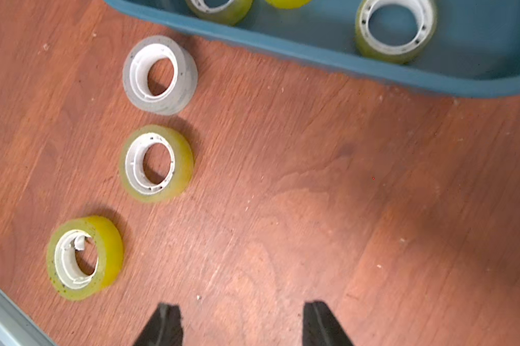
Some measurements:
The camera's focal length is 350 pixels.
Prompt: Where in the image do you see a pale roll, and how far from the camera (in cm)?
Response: (185, 77), 21.8 centimeters

